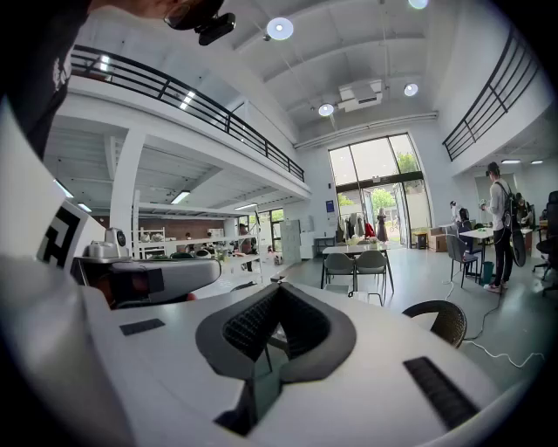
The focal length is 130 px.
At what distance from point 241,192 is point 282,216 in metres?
2.405

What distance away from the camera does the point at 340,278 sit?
2669 mm

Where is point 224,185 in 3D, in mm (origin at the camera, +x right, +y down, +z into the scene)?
(-1648, -1027, 3663)

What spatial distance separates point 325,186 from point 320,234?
192.2 centimetres

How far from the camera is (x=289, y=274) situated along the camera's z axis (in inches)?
138.82

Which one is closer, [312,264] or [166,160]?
[166,160]

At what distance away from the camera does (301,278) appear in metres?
3.032

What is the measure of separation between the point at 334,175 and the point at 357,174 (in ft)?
3.040

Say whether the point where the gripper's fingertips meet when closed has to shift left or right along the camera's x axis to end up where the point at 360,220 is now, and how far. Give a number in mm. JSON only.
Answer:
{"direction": "right", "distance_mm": 2759}

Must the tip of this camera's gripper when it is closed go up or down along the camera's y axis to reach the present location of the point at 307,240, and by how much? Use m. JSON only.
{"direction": "down", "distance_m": 0.712}

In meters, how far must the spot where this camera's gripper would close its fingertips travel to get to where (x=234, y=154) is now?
2.542

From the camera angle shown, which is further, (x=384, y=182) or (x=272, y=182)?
(x=384, y=182)

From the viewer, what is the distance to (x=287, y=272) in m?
3.740

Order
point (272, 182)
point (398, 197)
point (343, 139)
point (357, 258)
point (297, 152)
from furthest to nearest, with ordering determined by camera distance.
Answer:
point (297, 152) > point (343, 139) > point (398, 197) > point (272, 182) > point (357, 258)

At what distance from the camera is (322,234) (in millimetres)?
5036

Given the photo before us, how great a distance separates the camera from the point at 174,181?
8.994 ft

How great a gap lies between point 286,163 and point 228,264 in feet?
12.765

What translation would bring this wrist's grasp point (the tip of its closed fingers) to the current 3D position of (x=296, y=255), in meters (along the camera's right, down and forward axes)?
(0.655, 1.336, 5.056)

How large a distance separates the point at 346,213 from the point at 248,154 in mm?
4057

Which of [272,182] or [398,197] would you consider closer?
[272,182]

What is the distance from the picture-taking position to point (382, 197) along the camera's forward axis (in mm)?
4091

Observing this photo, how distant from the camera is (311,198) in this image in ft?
17.594

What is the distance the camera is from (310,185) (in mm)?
5401

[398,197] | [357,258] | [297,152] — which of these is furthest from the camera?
[297,152]

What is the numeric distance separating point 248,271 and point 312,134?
18.923ft

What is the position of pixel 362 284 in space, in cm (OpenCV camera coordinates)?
(158.2, 123.5, 219.3)

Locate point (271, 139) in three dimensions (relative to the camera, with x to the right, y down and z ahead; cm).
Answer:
(-30.0, -269.8, 400.5)
